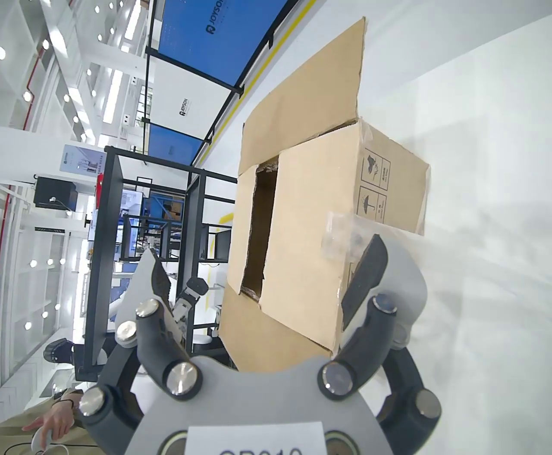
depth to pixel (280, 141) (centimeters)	32
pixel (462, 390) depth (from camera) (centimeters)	22
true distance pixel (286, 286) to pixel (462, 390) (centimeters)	24
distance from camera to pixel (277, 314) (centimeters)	27
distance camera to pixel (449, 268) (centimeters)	25
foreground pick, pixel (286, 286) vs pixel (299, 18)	pixel (286, 286)
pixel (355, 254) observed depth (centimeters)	19
